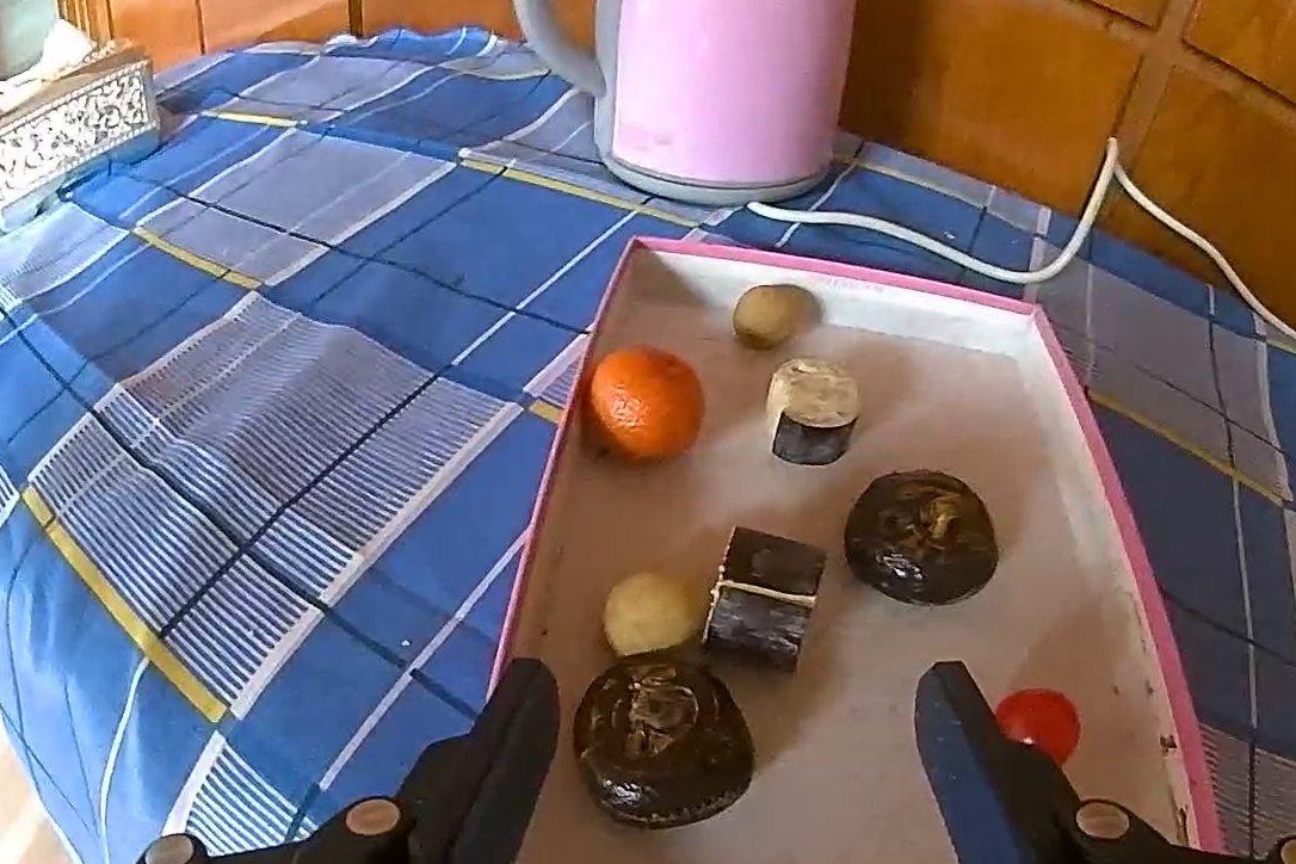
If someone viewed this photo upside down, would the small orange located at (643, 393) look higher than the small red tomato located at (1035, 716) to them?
no

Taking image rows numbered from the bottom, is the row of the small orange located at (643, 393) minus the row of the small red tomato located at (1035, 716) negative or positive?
positive

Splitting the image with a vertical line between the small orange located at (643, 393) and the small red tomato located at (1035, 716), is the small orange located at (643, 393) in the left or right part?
left

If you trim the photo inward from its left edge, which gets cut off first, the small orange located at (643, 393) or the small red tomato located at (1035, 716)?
the small orange

